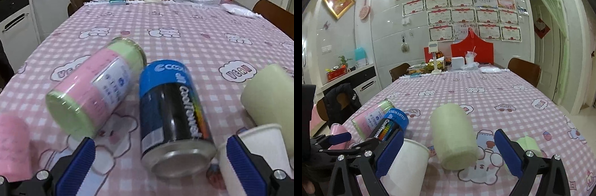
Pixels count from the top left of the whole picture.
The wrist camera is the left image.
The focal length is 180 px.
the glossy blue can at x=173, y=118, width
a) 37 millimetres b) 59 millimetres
b
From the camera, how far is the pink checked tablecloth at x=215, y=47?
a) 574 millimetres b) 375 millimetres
b
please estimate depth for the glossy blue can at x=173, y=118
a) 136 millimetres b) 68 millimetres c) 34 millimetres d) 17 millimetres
a
